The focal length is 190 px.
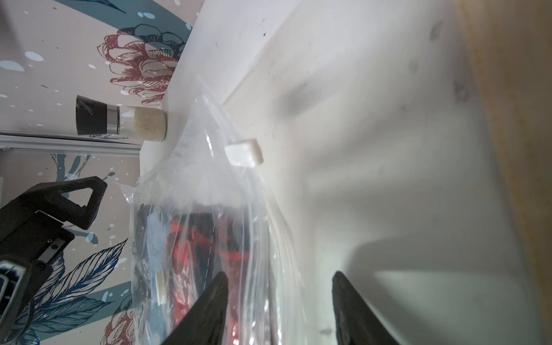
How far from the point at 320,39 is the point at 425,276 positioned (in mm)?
118

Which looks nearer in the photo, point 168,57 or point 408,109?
point 408,109

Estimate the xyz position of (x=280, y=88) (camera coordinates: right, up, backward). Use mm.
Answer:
(4, 53, -135)

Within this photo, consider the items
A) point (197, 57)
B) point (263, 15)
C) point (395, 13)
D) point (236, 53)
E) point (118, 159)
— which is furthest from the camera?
point (118, 159)

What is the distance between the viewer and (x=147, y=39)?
36.6 centimetres

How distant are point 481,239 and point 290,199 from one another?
0.285 feet

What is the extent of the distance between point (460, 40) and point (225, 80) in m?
0.18

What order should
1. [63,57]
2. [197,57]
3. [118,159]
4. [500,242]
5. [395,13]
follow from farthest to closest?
[118,159] → [63,57] → [197,57] → [395,13] → [500,242]

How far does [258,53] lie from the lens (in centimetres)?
15.6

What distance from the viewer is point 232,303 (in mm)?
156

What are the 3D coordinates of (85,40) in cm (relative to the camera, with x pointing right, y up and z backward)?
(-35.3, 22.6, -35.8)

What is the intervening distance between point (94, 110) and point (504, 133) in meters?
0.47

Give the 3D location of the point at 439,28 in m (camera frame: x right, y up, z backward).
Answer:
(0.061, 0.050, -0.072)

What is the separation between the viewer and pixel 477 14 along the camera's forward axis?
6.5 centimetres

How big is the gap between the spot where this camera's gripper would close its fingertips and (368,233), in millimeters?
49

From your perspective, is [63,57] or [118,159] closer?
[63,57]

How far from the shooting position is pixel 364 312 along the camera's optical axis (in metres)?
0.07

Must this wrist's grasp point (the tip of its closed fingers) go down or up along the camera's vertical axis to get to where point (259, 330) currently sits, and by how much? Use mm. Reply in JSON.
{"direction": "down", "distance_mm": 56}

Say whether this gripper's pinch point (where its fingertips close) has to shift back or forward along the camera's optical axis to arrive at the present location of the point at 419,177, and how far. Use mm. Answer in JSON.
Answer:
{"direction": "back", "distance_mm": 18}

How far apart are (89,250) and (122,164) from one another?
29.3cm

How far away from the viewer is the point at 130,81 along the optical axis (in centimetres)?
46.1

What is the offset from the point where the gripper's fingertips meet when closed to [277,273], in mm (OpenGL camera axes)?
(0, -16, -39)

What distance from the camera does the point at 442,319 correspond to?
0.238 feet

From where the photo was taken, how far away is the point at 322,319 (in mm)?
111

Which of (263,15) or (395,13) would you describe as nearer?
(395,13)

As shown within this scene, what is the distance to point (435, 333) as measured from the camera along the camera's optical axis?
7.4 centimetres
